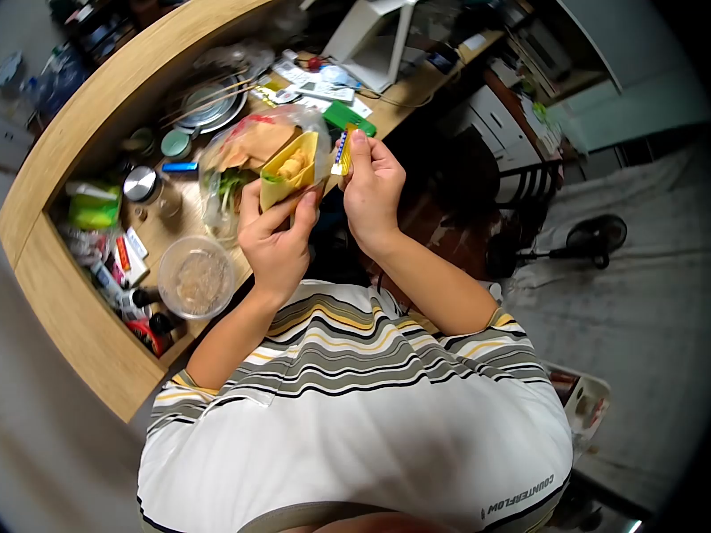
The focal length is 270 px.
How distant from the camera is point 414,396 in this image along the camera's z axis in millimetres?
218

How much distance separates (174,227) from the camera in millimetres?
519

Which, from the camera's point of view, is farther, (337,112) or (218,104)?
(337,112)

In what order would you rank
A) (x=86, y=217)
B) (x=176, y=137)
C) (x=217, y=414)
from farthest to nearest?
(x=176, y=137) → (x=86, y=217) → (x=217, y=414)

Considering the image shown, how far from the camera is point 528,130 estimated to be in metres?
1.204

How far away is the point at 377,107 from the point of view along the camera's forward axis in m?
0.659

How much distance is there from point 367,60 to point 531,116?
4.028 ft

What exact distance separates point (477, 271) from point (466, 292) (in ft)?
5.607

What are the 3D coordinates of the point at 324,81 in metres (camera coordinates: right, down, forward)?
(-0.069, -0.492, 0.602)

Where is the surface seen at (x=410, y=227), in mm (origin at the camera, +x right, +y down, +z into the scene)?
(388, -272, 1884)

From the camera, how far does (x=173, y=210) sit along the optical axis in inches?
20.11

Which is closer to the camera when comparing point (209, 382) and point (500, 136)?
point (209, 382)

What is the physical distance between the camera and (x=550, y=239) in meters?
1.775

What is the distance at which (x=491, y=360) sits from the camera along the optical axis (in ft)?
0.901

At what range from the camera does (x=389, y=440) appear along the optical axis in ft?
0.579

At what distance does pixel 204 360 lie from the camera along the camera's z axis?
1.044 ft

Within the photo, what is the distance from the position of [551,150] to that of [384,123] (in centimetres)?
131.0

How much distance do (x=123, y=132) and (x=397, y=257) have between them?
64.7cm

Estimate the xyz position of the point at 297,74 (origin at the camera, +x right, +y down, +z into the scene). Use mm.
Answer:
(-139, -514, 585)

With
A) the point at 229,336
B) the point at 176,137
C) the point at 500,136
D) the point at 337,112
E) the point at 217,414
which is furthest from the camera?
the point at 500,136

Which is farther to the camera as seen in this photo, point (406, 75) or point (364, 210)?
point (406, 75)

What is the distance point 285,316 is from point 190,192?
1.284 ft

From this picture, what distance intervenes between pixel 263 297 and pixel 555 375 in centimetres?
140.2
